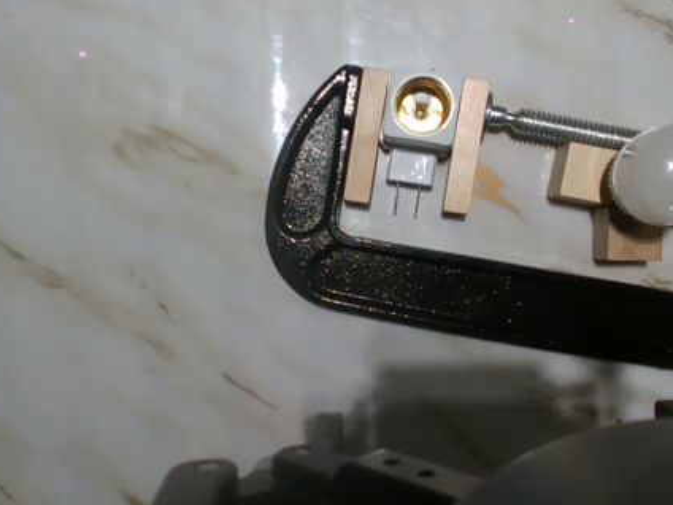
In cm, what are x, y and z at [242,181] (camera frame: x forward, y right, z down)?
(42.7, -5.6, -4.2)

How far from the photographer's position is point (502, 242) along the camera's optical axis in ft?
1.39

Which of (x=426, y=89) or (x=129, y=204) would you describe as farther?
(x=129, y=204)

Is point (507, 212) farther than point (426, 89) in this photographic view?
Yes

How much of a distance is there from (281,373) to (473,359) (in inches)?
4.51

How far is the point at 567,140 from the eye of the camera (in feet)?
1.32

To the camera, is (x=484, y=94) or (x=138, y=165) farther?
(x=138, y=165)

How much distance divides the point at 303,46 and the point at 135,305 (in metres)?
0.18

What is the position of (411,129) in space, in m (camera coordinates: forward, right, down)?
(0.396, 0.042, -0.068)

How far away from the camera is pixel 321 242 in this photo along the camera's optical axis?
1.355ft

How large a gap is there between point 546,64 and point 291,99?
5.97 inches

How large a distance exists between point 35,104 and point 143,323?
5.64 inches

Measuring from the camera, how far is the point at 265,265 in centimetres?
42.8

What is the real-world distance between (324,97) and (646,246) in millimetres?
198

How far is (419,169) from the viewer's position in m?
0.41

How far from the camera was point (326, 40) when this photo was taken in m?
0.42

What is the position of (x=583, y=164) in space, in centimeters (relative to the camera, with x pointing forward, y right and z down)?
(39.1, 13.6, -4.9)

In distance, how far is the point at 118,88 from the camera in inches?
16.88

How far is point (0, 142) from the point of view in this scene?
432 mm

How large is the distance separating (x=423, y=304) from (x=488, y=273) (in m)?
0.04

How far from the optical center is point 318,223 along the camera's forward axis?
41.3 centimetres
